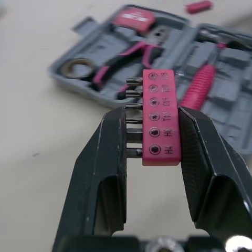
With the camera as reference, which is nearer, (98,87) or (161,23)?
(98,87)

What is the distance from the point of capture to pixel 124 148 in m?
0.072

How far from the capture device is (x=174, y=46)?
28.9 cm

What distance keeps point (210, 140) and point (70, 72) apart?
0.773 feet

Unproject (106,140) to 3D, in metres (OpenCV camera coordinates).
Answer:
(-0.006, 0.005, 0.068)

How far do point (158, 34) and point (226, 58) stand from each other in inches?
4.17

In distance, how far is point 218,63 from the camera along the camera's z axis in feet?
0.854

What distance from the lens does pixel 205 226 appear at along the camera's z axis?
0.067 m

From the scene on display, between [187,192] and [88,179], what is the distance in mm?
38

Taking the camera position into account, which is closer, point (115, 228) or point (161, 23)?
point (115, 228)

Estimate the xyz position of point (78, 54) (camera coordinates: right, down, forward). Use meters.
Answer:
(-0.065, -0.099, 0.289)

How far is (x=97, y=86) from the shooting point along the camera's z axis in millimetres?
243

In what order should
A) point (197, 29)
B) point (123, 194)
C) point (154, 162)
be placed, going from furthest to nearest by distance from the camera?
point (197, 29), point (154, 162), point (123, 194)

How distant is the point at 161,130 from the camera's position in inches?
3.41

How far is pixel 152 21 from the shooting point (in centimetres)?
30.9

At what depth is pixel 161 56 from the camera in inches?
10.89

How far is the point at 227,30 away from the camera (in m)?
0.292

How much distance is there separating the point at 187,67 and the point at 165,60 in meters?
0.031

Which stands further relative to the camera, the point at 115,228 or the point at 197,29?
the point at 197,29

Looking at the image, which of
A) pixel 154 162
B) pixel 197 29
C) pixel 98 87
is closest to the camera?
pixel 154 162

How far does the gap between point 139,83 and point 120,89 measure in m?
0.141

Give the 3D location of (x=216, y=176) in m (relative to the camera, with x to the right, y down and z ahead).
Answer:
(0.025, 0.014, 0.056)
